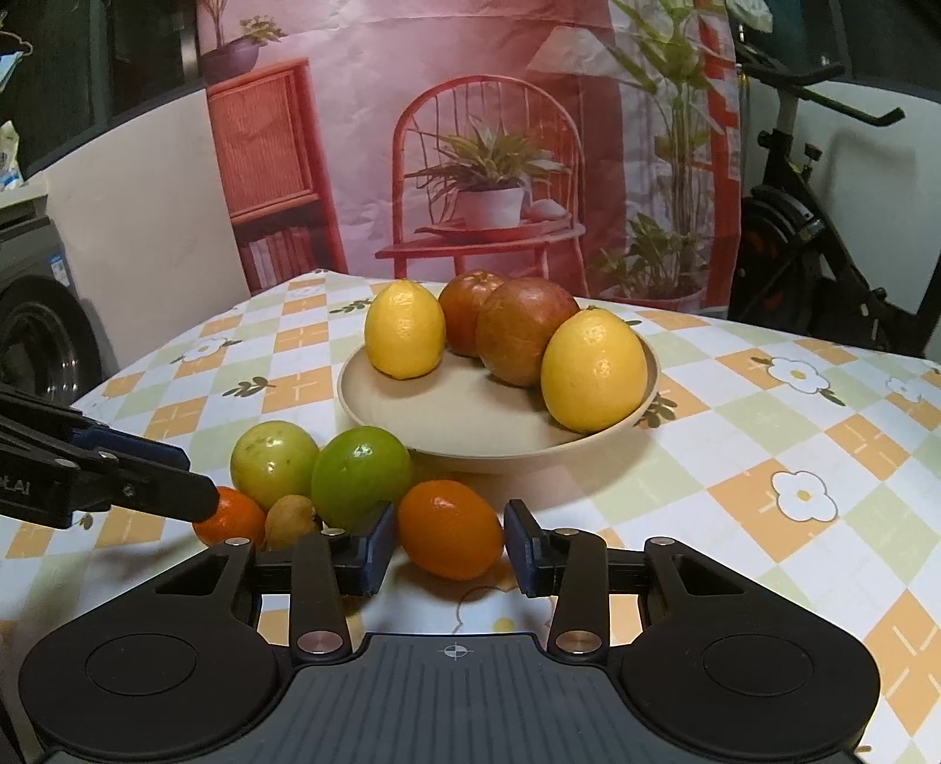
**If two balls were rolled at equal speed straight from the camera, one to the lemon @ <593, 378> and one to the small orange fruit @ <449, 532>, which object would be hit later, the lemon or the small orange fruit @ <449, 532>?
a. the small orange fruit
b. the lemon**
b

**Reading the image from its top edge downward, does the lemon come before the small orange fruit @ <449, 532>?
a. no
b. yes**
b

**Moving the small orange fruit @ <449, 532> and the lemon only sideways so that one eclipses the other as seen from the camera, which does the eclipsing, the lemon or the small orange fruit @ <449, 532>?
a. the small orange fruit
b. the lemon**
a

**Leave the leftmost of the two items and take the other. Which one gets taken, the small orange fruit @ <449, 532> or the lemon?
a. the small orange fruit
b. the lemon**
b

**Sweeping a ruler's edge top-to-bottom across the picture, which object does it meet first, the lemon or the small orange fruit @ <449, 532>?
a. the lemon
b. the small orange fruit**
a

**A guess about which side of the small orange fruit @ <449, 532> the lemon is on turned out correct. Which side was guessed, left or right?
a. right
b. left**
a

